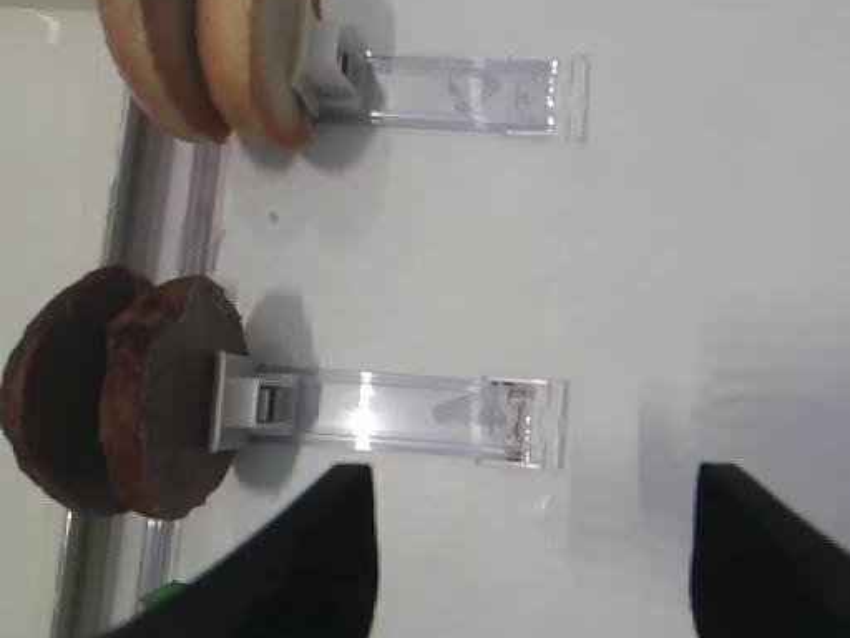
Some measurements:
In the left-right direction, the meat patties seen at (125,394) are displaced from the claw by 13.2 centimeters left.
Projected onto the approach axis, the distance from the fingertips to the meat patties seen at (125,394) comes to 13.7 centimeters.
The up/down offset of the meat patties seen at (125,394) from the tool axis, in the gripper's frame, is 4.2 centimeters down.
